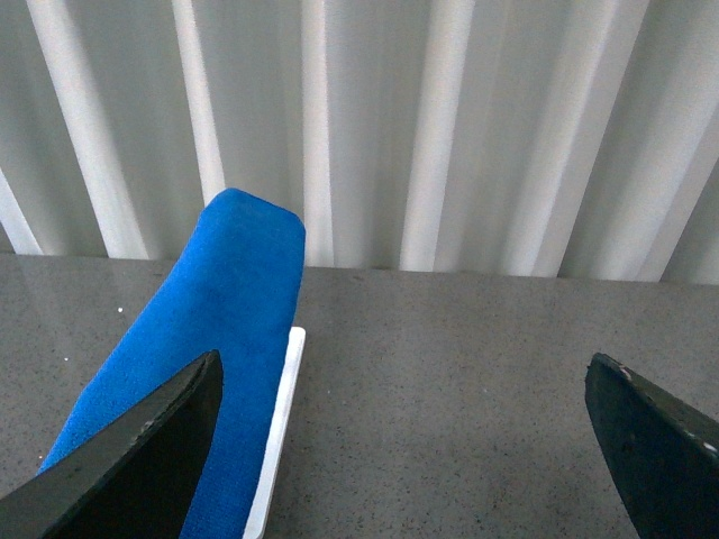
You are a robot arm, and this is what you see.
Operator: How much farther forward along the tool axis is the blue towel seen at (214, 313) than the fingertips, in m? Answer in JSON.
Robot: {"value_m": 0.188}
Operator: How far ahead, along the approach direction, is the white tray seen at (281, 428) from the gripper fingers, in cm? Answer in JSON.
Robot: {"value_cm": 21.4}
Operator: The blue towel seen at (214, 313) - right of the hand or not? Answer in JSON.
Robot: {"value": false}
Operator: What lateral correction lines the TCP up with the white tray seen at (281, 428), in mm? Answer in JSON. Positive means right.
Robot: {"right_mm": -81}
